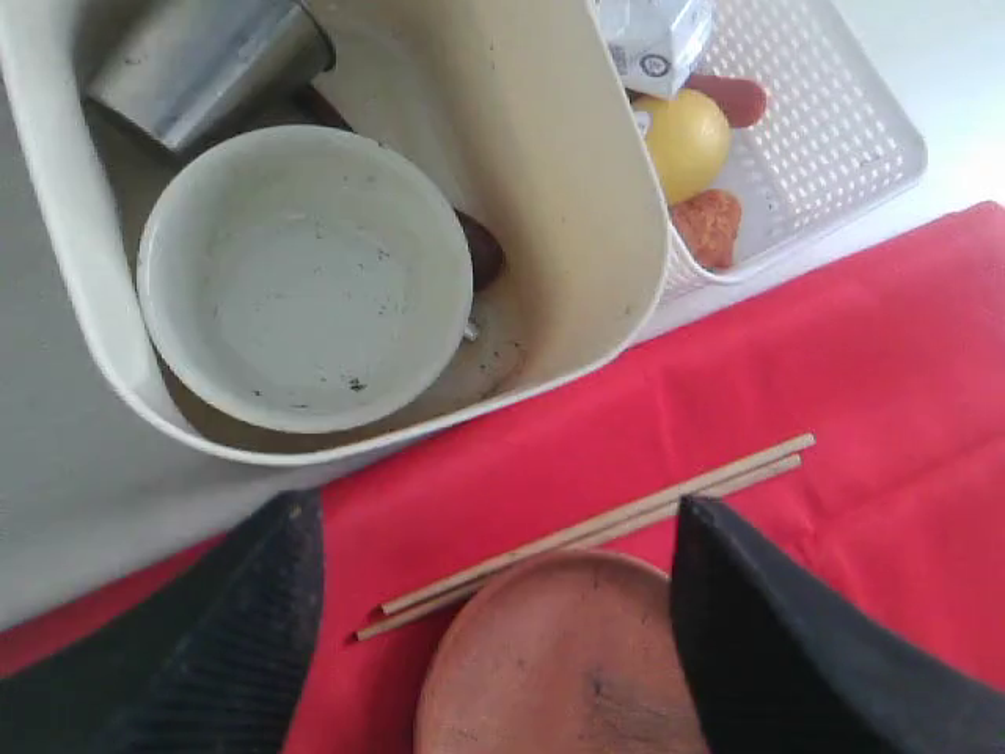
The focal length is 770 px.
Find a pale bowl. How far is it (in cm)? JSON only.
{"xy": [306, 275], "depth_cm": 35.5}
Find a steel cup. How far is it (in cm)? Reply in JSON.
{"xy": [206, 65], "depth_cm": 30.9}
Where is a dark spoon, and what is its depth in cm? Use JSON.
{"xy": [482, 253], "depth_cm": 37.0}
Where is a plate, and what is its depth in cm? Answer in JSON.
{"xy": [566, 668], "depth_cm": 35.1}
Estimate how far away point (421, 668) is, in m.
0.34
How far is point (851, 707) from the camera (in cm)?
6.7
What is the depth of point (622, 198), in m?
0.28
